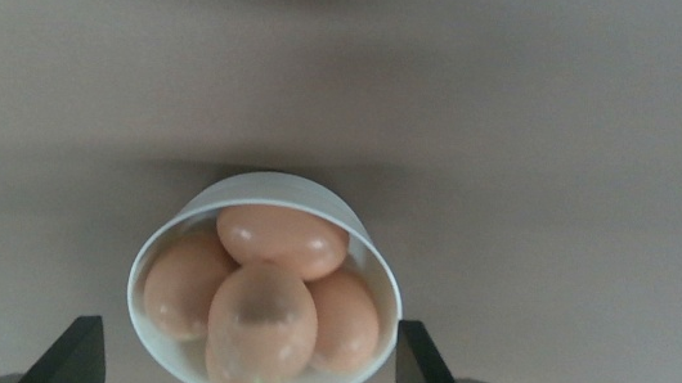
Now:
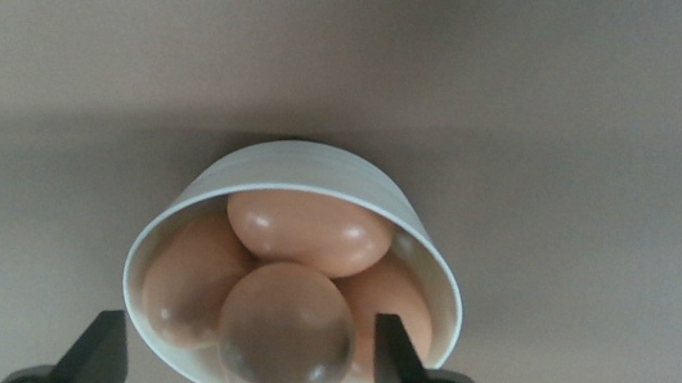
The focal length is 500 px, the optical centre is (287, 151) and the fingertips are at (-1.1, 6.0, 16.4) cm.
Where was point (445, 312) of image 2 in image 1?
[390, 314]
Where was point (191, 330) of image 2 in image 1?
[184, 322]
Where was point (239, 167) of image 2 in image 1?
[228, 190]
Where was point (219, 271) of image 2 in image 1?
[208, 274]
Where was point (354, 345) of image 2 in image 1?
[318, 336]
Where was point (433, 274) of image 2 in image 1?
[381, 283]
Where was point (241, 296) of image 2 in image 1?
[229, 288]
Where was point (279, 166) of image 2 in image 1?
[261, 189]
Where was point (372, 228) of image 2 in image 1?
[333, 240]
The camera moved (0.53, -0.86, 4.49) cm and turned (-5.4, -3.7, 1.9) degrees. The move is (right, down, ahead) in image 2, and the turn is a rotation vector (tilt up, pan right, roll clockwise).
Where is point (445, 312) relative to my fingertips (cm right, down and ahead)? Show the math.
Same point in image 1: (390, 314)
Lens distortion: small
Without the rotation = (390, 314) rotated by (5.4, 3.7, -1.9) degrees = (426, 261)
Disparity in y = 261 - 312 = -51 px
Pixels from centre = 261 - 151 = 110 px
Depth = (focal length * move down - pixels from centre * move ahead) / disparity = (500 * (-0.86) - 110 * 4.49) / (-51) = (-430 - 493.9) / (-51) = -923.9 / (-51) = 18.1 cm
Right of the camera = (x - centre x) * depth / focal length = (445 - 287) * 18.1 / 500 = 5.7 cm
Down from the camera = (y - centre y) * depth / focal length = (312 - 151) * 18.1 / 500 = 5.8 cm
Offset = (right, down, depth) - fingertips = (5.7, 5.8, 18.1) - (-1.1, 6.0, 16.4) = (6.8, -0.2, 1.7) cm
If I closed now, would that point be between the fingertips? no
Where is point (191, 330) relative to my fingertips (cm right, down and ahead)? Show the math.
Same point in image 1: (184, 322)
Lens distortion: small
Without the rotation = (184, 322) rotated by (5.4, 3.7, -1.9) degrees = (224, 272)
Disparity in y = 272 - 330 = -58 px
Pixels from centre = 272 - 151 = 121 px
Depth = (focal length * move down - pixels from centre * move ahead) / disparity = (500 * (-0.86) - 121 * 4.49) / (-58) = (-430 - 543.29) / (-58) = -973.29 / (-58) = 16.8 cm
Right of the camera = (x - centre x) * depth / focal length = (191 - 287) * 16.8 / 500 = -3.2 cm
Down from the camera = (y - centre y) * depth / focal length = (330 - 151) * 16.8 / 500 = 6.0 cm
Offset = (right, down, depth) - fingertips = (-3.2, 6.0, 16.8) - (-1.1, 6.0, 16.4) = (-2.1, 0.0, 0.4) cm
If I closed now, would that point be between the fingertips? maybe
